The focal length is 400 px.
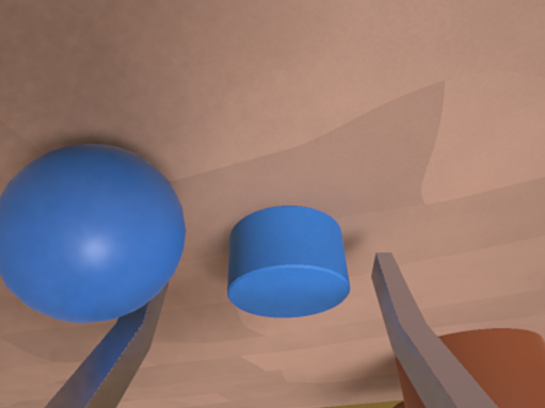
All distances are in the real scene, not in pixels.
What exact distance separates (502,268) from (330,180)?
0.304 feet

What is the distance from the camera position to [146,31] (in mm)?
74

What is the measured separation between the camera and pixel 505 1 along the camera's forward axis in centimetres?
7.1

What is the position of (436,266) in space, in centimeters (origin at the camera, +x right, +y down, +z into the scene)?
(6.3, 2.4, 15.2)

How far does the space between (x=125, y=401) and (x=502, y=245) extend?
31.3 cm

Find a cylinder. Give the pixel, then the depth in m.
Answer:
(287,263), 0.105 m

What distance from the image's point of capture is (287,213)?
11.5 cm

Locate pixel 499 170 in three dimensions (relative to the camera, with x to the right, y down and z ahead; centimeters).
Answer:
(6.2, -0.9, 10.8)

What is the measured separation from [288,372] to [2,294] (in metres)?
0.18

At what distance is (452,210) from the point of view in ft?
0.40

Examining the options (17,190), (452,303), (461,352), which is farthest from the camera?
(461,352)

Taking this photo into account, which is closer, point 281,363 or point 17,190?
point 17,190

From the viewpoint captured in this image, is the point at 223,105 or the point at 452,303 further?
the point at 452,303

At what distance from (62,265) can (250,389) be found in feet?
0.88

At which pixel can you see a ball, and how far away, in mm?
(89, 233), 72 mm

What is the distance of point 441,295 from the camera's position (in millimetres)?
173

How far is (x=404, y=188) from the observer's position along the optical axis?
0.11m

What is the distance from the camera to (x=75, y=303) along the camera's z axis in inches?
2.95

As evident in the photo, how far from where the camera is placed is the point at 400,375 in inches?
9.33
